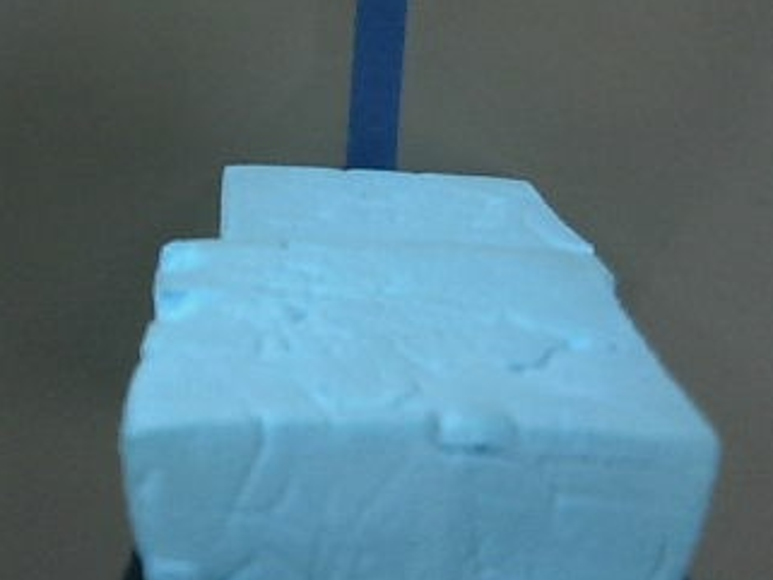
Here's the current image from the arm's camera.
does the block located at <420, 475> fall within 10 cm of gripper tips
yes
